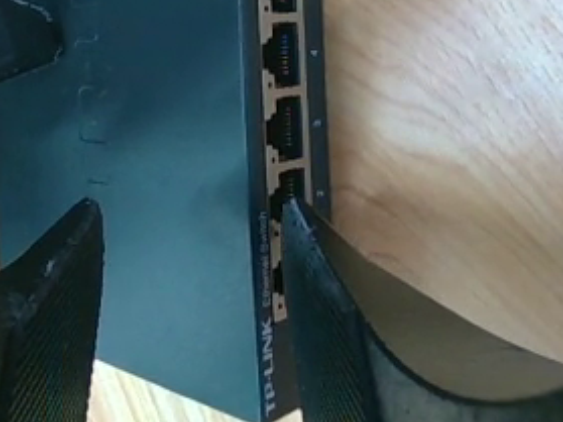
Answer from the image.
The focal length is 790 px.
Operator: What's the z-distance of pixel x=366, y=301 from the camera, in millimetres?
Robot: 95 mm
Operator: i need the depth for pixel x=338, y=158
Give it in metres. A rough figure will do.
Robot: 0.16 m
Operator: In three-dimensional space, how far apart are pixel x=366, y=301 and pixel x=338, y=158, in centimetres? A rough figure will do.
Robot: 7 cm
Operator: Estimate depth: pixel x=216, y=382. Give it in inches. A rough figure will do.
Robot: 6 in
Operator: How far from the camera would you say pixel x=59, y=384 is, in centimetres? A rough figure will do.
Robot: 10 cm
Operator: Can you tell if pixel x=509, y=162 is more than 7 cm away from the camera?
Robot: yes
